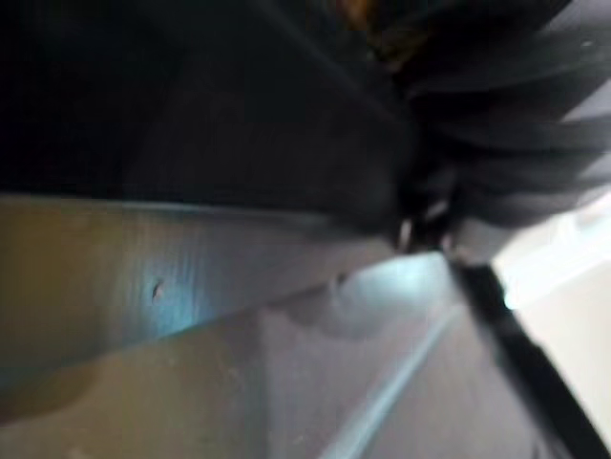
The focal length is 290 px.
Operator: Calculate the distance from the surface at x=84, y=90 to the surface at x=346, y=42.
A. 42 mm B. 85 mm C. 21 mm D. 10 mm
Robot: A.
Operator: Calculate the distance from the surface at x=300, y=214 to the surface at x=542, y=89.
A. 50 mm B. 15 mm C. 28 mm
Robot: A.
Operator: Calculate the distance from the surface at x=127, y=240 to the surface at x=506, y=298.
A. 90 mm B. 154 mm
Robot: B.
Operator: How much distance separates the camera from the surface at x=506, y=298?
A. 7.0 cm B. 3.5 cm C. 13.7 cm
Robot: C.
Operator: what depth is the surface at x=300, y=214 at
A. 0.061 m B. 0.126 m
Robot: A.
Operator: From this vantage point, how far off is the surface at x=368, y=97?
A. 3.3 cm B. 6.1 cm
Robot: B.
